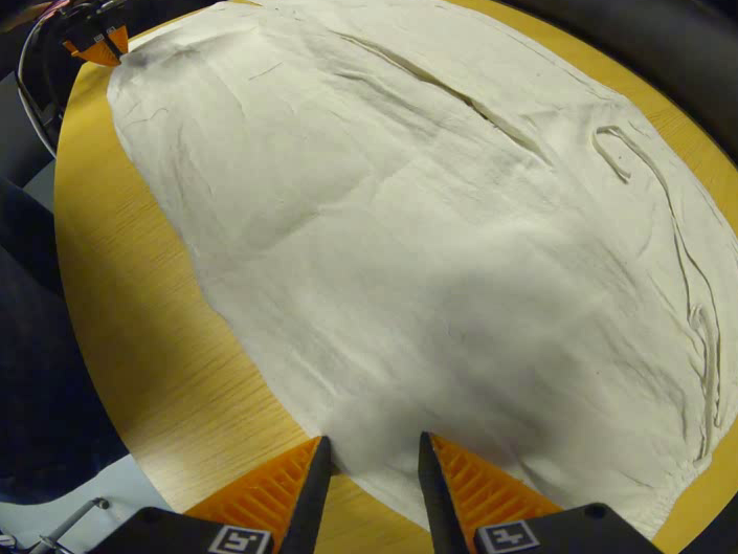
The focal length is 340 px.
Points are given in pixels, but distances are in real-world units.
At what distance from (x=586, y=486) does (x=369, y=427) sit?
0.390 feet

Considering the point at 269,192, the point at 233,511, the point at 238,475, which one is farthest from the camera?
the point at 269,192

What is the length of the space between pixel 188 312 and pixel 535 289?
0.170 m

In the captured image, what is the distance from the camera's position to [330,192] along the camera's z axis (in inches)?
6.64

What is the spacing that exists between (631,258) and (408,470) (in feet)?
0.586

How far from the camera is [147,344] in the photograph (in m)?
0.145

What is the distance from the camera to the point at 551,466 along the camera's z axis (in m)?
0.116

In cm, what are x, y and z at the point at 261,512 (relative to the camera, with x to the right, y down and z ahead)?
(-3.3, 7.9, 7.4)

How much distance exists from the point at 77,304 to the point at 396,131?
231 mm

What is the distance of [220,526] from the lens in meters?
0.058

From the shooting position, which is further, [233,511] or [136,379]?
[136,379]

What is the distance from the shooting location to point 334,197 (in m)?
0.168

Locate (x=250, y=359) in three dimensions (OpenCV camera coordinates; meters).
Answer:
(-0.054, 0.042, 0.143)

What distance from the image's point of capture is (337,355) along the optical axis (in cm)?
14.1

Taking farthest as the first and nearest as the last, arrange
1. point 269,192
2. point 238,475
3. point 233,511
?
point 269,192 → point 238,475 → point 233,511

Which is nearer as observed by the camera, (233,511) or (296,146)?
(233,511)

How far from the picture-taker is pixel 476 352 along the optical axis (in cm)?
13.9

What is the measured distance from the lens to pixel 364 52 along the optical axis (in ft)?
0.713

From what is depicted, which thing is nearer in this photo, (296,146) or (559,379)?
(559,379)

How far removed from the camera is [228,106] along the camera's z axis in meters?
0.198

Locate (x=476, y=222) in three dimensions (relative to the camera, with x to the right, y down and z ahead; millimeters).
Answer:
(54, -31, 161)

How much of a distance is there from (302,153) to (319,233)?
0.200ft

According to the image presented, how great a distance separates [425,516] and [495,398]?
0.071 m
